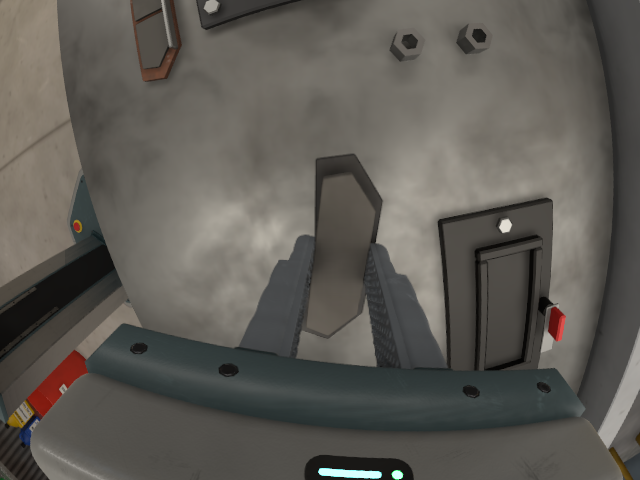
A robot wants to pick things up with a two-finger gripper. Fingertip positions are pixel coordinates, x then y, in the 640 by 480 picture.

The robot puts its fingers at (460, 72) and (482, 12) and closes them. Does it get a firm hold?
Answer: Yes

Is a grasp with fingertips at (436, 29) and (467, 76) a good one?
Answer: No

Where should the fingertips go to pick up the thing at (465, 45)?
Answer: [[454, 18], [486, 63]]

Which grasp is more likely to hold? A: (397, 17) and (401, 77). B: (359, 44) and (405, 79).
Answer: A

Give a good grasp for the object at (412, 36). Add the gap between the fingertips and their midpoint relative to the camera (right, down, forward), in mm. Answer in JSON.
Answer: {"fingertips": [[381, 30], [427, 65]], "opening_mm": 47, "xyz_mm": [68, -155, 224]}

